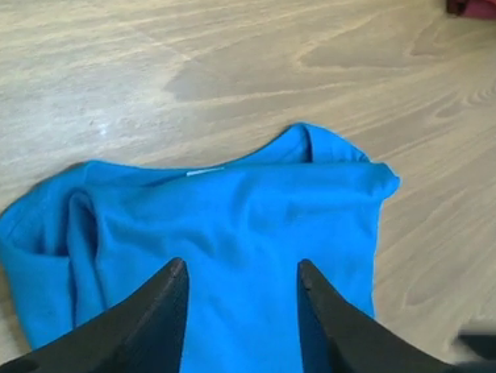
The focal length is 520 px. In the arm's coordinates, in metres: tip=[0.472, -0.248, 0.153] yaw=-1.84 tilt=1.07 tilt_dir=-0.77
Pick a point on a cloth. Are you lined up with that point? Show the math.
Cloth: at (98, 227)
Going straight down, the gripper lands at: (87, 246)
Offset right in the image ~ 0.003 m
Offset up in the image ~ 0.008 m
Image right, in the arm's axes = (cos(yaw), sin(yaw)) = (cos(-1.84), sin(-1.84)) = (-0.266, -0.964)
Image up, in the arm's axes = (-sin(yaw), cos(yaw)) = (0.964, -0.266)
Move = offset right * image right + offset up * image up = 0.003 * (-0.266, -0.964) + 0.008 * (0.964, -0.266) = (0.007, -0.005) m
New position = tip + move = (0.472, -0.248) + (0.007, -0.005) = (0.479, -0.253) m
Distance to move = sqrt(0.007**2 + (-0.005)**2) = 0.009 m
Lined up (within 0.02 m)? 0.009 < 0.02, so yes
